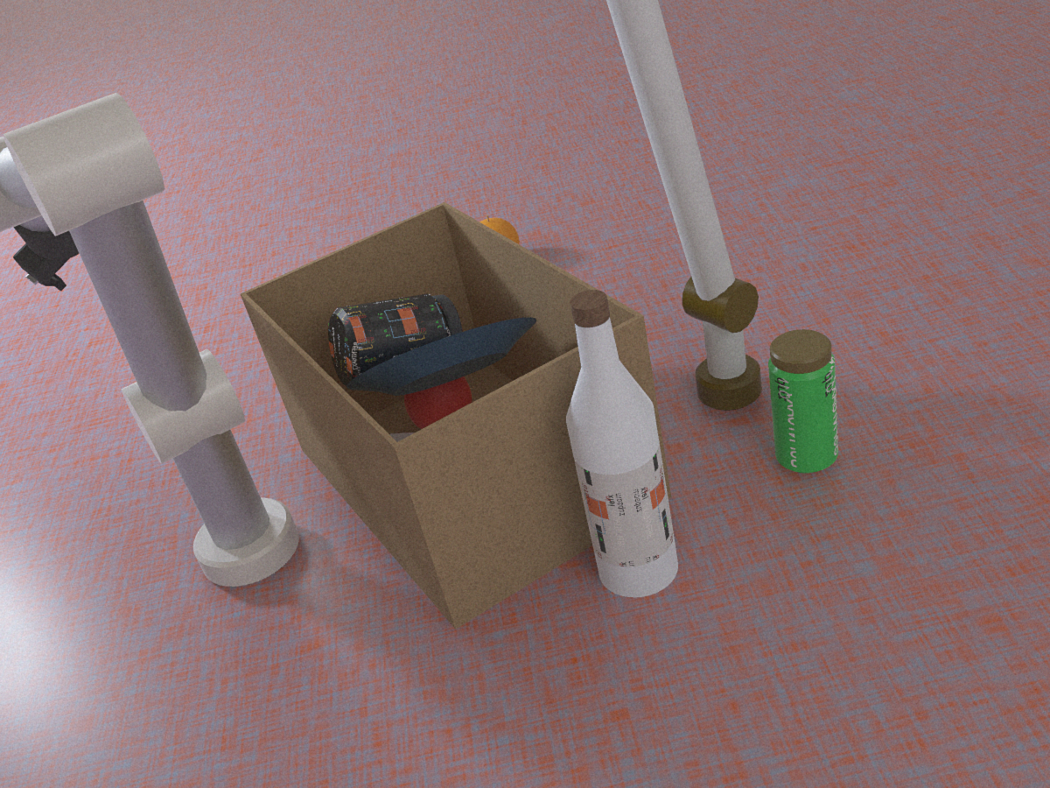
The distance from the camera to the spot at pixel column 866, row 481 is 107.6 cm.
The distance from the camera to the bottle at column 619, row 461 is 91.7 cm.
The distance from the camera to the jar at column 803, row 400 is 104.2 cm.
